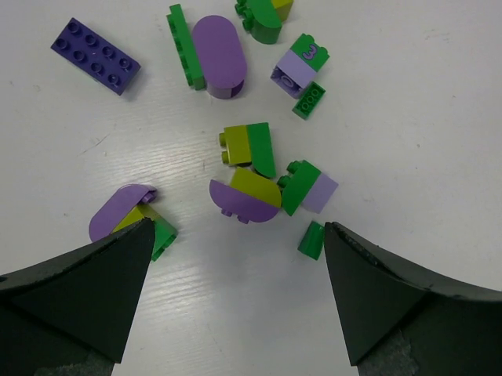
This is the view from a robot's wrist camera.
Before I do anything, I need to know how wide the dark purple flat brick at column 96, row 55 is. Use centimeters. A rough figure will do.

3 cm

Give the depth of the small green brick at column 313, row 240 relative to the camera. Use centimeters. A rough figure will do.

28 cm

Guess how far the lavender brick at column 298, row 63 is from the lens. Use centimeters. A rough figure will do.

26 cm

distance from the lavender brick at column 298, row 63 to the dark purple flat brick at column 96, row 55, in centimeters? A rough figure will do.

17 cm

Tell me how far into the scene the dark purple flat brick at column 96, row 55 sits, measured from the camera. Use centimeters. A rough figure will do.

25 cm

